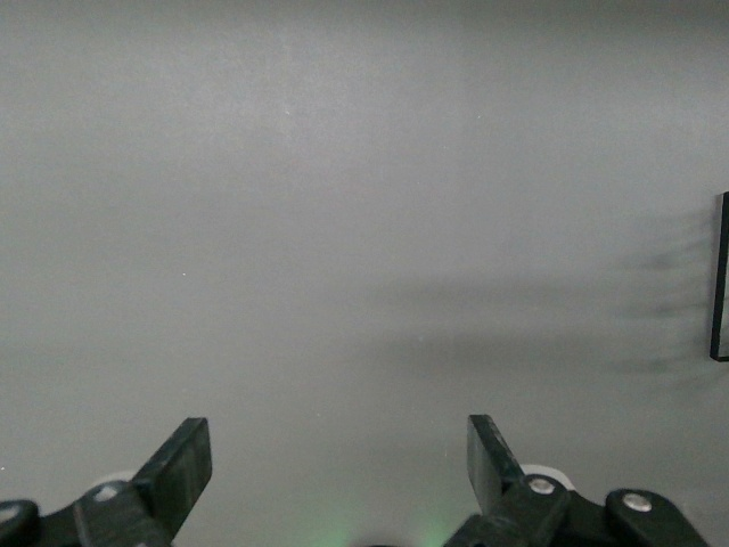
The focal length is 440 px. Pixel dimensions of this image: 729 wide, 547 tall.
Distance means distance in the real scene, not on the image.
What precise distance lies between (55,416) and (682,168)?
91.2cm

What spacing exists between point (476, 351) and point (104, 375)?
52.2 cm

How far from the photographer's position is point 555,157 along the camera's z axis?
0.541m

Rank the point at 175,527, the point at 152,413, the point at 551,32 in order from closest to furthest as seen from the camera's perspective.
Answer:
1. the point at 175,527
2. the point at 551,32
3. the point at 152,413

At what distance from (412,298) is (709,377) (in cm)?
42.5

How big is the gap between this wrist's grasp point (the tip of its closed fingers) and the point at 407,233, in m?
0.423

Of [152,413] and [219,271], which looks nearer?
[219,271]

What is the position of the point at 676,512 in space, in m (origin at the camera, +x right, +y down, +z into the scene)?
(0.067, 0.051, 0.096)

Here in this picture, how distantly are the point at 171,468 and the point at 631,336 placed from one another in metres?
0.624

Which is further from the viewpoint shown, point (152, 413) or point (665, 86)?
point (152, 413)

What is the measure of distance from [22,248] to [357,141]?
0.465 meters

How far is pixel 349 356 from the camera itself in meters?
0.605

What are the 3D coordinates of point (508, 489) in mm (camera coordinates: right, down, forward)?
(36, 53, 111)

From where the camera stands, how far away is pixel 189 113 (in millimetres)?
537

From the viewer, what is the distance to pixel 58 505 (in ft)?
2.180

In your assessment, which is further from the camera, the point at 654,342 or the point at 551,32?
the point at 654,342

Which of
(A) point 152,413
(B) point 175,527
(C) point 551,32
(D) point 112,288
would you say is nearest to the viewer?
(B) point 175,527

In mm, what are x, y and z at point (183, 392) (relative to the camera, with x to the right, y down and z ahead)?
(-261, 162, 622)

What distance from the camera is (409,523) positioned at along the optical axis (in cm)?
66.4

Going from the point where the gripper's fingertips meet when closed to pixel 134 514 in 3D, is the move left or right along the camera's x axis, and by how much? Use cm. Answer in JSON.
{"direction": "left", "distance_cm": 4.1}

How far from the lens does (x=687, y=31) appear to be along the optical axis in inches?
19.90

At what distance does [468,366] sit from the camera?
0.605 m

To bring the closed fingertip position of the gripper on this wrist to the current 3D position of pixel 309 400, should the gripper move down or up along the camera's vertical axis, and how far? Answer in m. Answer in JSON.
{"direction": "down", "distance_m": 0.110}

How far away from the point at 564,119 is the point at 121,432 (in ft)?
2.415

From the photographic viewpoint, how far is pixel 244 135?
21.33 inches

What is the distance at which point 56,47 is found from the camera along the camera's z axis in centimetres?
52.3

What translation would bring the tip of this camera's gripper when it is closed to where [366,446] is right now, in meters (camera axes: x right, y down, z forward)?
(0.008, 0.180, 0.471)
